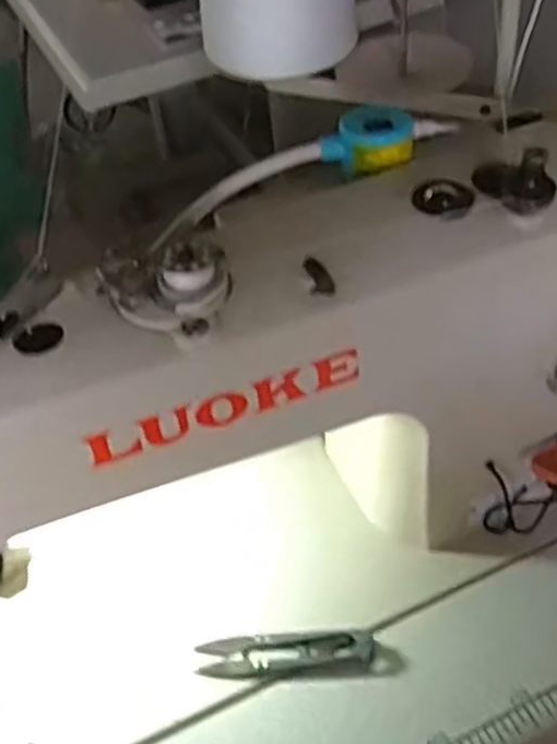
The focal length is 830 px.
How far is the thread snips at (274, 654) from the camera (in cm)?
47.4
